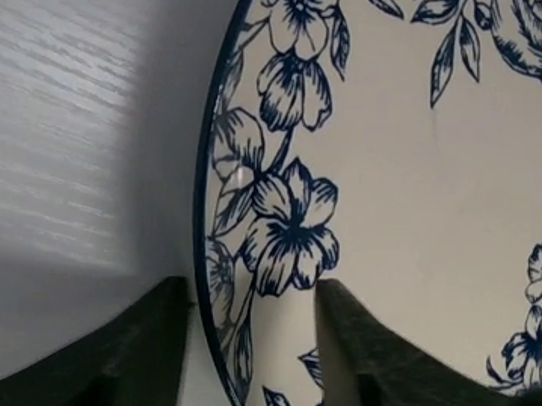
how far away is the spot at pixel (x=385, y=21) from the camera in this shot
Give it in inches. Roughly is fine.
Approximately 6 inches.

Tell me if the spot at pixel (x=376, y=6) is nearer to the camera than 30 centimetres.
Yes.

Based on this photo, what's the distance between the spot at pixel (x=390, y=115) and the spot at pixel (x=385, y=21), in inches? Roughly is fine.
Approximately 1 inch.

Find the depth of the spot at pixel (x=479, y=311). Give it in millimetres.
Approximately 210 millimetres.

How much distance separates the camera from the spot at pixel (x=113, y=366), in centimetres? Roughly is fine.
Approximately 9 centimetres.

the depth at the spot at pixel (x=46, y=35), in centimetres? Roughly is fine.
Approximately 13 centimetres.

